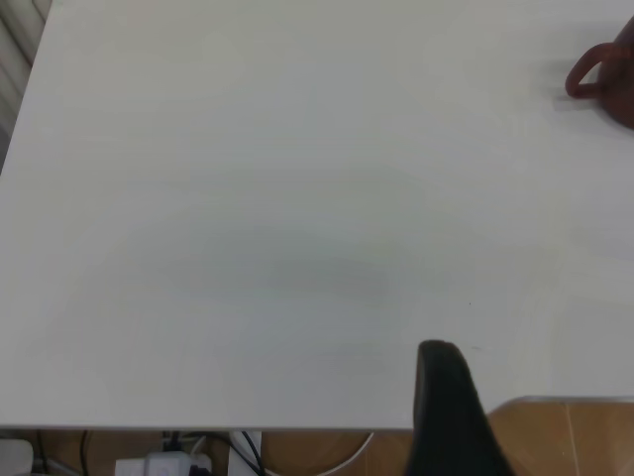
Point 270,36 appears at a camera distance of 24.0in.
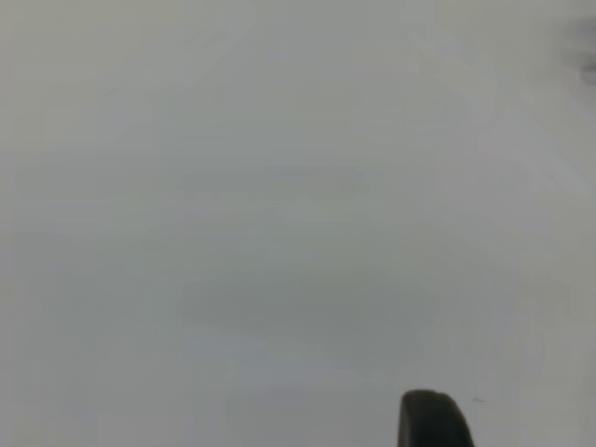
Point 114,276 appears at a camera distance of 19.9in.
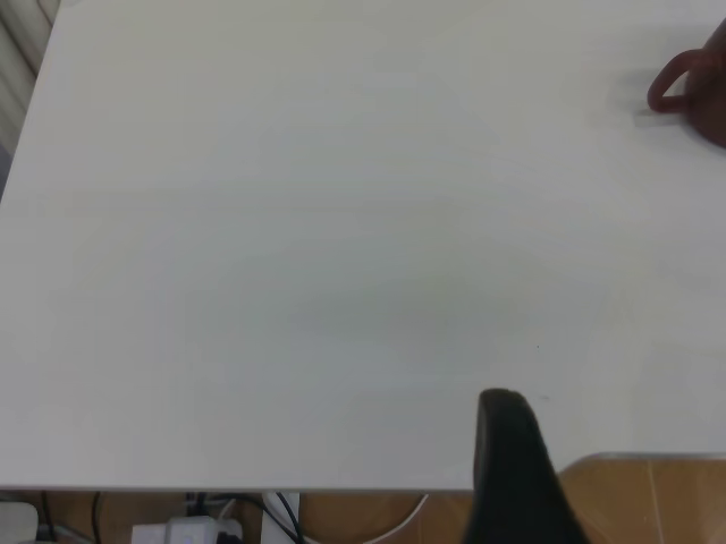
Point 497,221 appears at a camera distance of 20.8in.
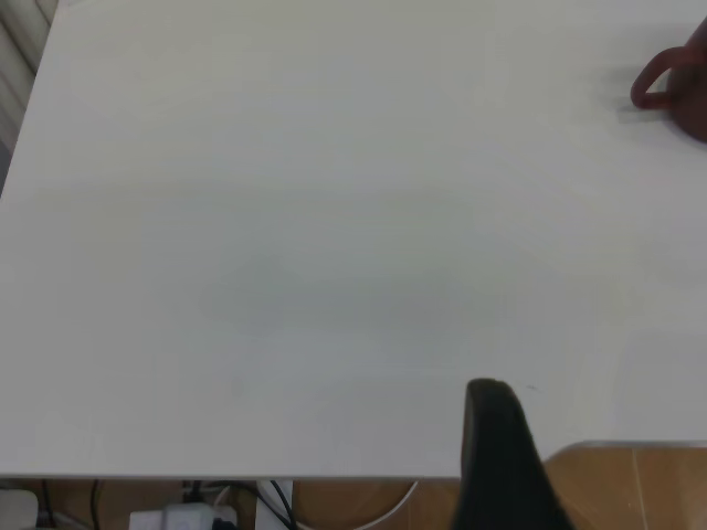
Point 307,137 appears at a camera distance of 22.2in.
